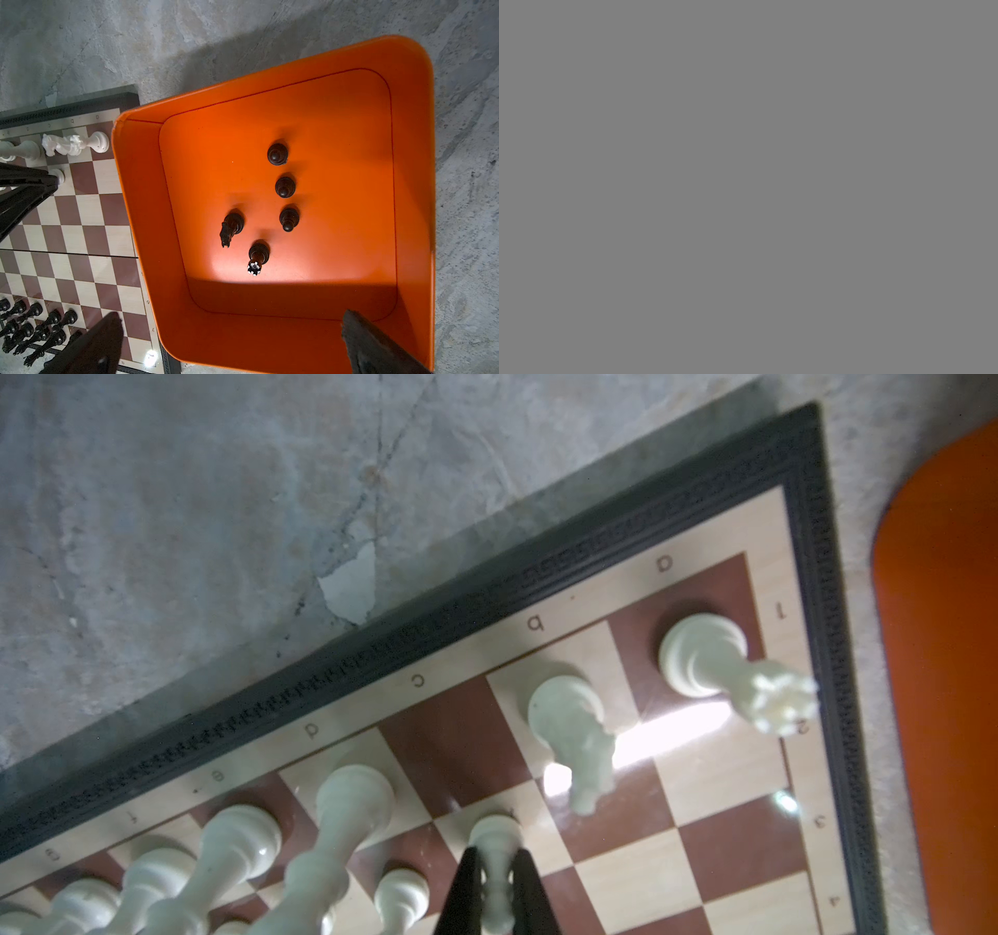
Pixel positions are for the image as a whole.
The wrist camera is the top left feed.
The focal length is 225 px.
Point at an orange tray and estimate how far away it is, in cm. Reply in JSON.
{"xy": [414, 172], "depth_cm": 12.3}
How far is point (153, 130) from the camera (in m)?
0.193
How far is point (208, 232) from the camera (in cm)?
20.9
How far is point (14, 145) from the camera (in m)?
0.243
